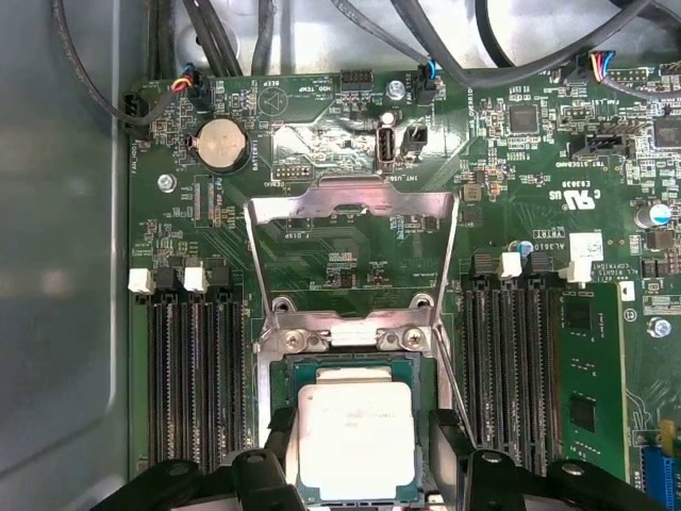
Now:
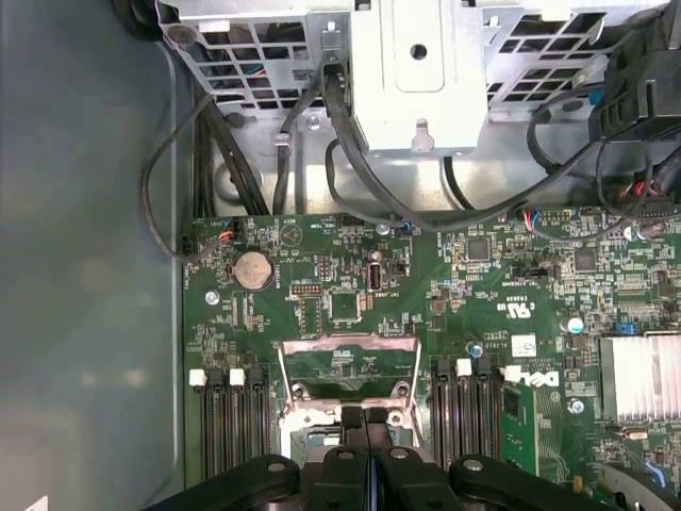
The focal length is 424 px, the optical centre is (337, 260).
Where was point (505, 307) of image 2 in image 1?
[561, 195]
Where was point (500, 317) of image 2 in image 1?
[554, 209]
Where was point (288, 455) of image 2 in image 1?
[267, 397]
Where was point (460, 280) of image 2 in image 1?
[499, 159]
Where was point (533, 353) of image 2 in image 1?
[599, 257]
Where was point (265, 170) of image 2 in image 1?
[242, 33]
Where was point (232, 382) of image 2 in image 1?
[188, 286]
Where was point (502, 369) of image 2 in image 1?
[563, 270]
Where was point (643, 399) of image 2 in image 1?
out of view
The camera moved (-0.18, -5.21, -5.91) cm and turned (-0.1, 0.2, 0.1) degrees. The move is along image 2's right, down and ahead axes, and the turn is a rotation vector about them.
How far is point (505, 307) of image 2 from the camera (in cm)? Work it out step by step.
In image 1: (561, 195)
Lens distortion: small
With the camera's turn undone = (561, 195) rotated by (0.1, -0.2, -0.1) degrees = (559, 194)
Parallax in y = 194 - 307 = -113 px
Pixels from centre = 194 - 260 = -66 px
Depth = (focal length * move down - pixels from centre * move ahead) / parallax = (424 * (-5.21) - (-66) * (-5.91)) / (-113) = (-2209.04 - 390.06) / (-113) = -2599.1 / (-113) = 23.0 cm
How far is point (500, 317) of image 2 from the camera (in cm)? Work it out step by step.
In image 1: (554, 209)
Lens distortion: small
With the camera's turn undone = (554, 209) rotated by (0.1, -0.2, -0.1) degrees = (552, 208)
Parallax in y = 208 - 317 = -109 px
Pixels from centre = 208 - 260 = -52 px
Depth = (focal length * move down - pixels from centre * move ahead) / parallax = (424 * (-5.21) - (-52) * (-5.91)) / (-109) = (-2209.04 - 307.32) / (-109) = -2516.36 / (-109) = 23.1 cm
